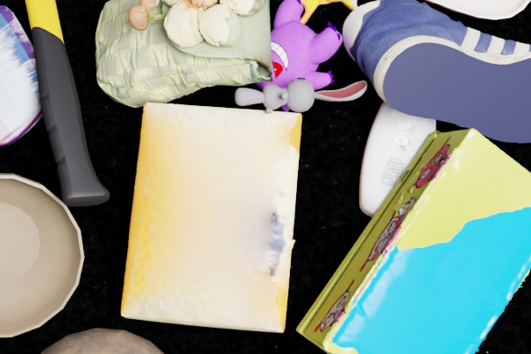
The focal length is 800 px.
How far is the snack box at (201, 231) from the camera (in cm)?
72.1
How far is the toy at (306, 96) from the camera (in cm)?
69.8
